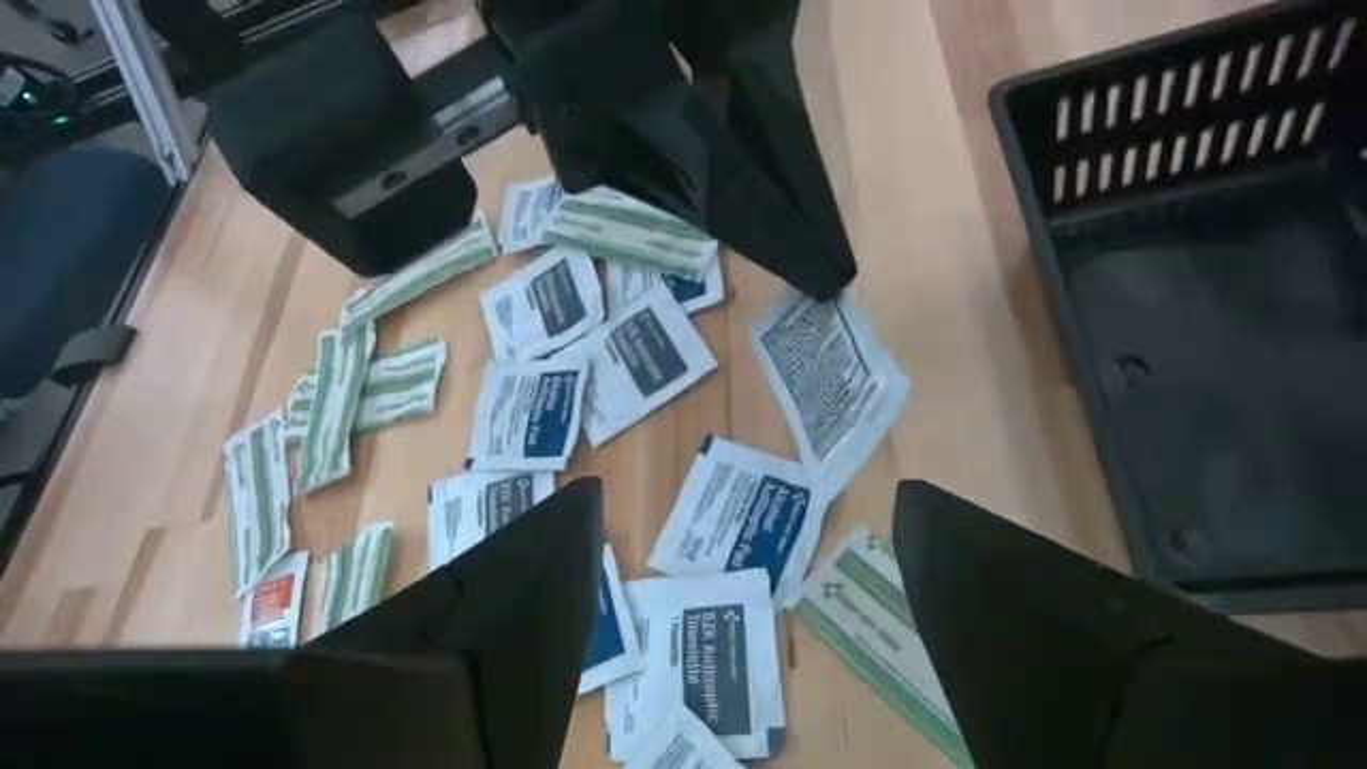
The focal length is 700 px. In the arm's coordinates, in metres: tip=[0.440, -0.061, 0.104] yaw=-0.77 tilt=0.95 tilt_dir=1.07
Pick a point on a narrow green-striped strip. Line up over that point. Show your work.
Narrow green-striped strip: at (904, 701)
Where the gripper would land: (852, 642)
Error right in the image ≈ 0.012 m
Error up in the image ≈ -0.016 m
Image right, in the arm's axes = (cos(yaw), sin(yaw)) = (cos(-0.77), sin(-0.77)) = (0.718, -0.696)
Image up, in the arm's axes = (-sin(yaw), cos(yaw)) = (0.696, 0.718)
Move = error right × image right + error up × image up = 0.012 × (0.718, -0.696) + (-0.016) × (0.696, 0.718) = (-0.003, -0.020) m
New position = tip + move = (0.440, -0.061) + (-0.003, -0.020) = (0.437, -0.081) m
Distance to move = √((-0.003)² + (-0.020)²) = 0.02022 m
Lined up before the move (within 0.02 m)? 0.02022 ≥ 0.02, so no
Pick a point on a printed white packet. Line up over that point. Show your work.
Printed white packet: at (543, 308)
Where the gripper would land: (852, 642)
Error right in the image ≈ -0.116 m
Error up in the image ≈ 0.145 m
Image right, in the arm's axes = (cos(yaw), sin(yaw)) = (cos(-0.77), sin(-0.77)) = (0.718, -0.696)
Image up, in the arm's axes = (-sin(yaw), cos(yaw)) = (0.696, 0.718)
Move = error right × image right + error up × image up = -0.116 × (0.718, -0.696) + 0.145 × (0.696, 0.718) = (0.018, 0.185) m
New position = tip + move = (0.440, -0.061) + (0.018, 0.185) = (0.458, 0.124) m
Distance to move = √(0.018² + 0.185²) = 0.186 m
Lined up before the move (within 0.02 m)? 0.186 ≥ 0.02, so no
